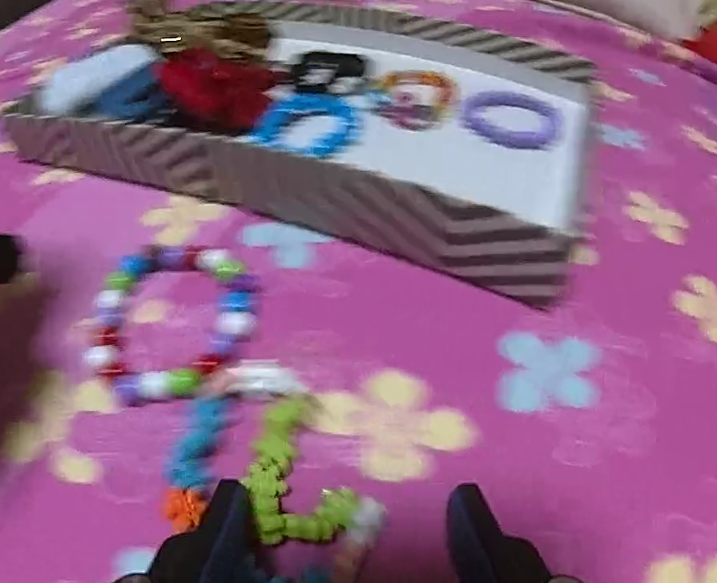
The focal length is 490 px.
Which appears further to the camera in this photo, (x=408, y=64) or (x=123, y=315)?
(x=408, y=64)

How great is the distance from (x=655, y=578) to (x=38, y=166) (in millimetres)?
366

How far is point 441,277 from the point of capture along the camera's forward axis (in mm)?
187

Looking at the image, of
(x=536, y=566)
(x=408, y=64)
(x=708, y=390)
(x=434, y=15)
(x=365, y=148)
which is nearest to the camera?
(x=536, y=566)

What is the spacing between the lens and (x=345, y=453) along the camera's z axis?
0.449 feet

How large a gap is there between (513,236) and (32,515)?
0.181 meters

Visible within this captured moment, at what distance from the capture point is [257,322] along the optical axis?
0.169 meters

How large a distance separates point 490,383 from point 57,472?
14.5 centimetres

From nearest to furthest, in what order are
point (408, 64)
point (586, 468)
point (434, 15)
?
point (586, 468) < point (408, 64) < point (434, 15)

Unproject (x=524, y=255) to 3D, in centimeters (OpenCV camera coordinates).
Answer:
(5.7, -1.3, 16.2)

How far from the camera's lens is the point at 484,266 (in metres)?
0.174

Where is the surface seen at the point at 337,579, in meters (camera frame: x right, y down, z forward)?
(-0.005, 0.073, 0.110)

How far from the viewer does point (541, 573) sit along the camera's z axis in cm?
7.5

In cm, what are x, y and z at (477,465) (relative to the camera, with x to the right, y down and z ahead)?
(3.6, 5.0, 13.4)

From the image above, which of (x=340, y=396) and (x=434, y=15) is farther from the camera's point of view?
(x=434, y=15)

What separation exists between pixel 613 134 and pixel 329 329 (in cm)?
25.1

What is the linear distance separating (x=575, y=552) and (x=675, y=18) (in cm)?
91.8

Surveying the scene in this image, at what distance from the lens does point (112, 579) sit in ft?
0.348

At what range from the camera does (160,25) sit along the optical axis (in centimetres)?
30.7

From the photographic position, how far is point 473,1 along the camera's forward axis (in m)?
0.512

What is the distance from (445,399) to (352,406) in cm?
3.0

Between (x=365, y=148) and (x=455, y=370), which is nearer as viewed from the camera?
(x=455, y=370)

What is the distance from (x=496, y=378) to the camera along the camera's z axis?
15.6 centimetres
